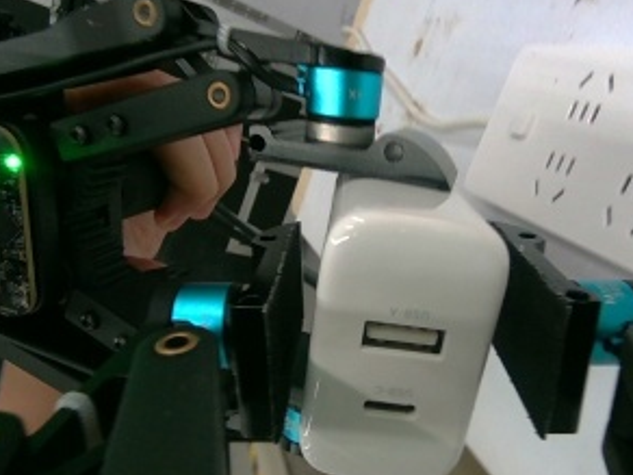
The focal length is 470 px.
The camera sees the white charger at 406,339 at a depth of 2.7 inches.
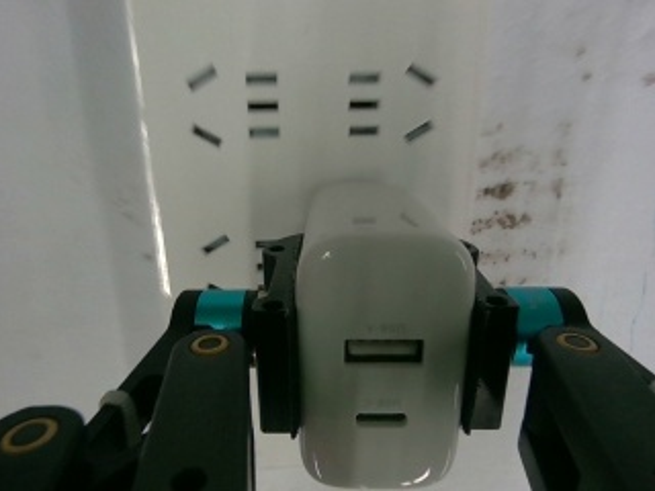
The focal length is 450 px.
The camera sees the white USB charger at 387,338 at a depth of 2.9 inches.
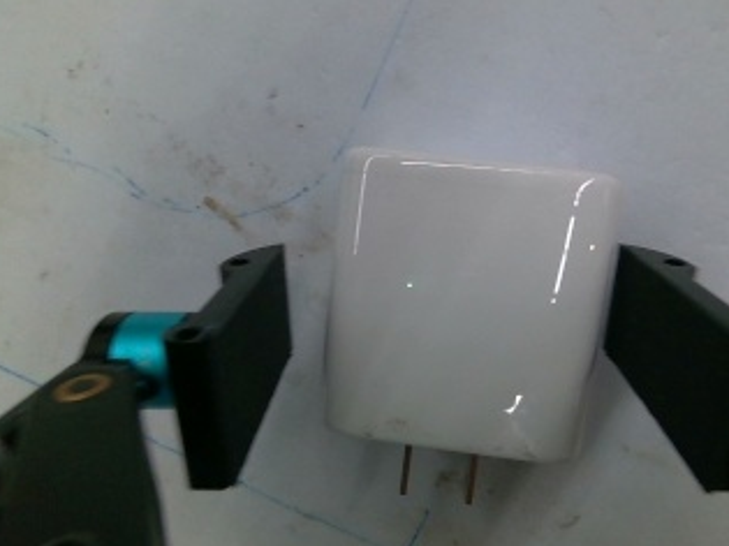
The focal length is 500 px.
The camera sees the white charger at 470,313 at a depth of 3.4 inches.
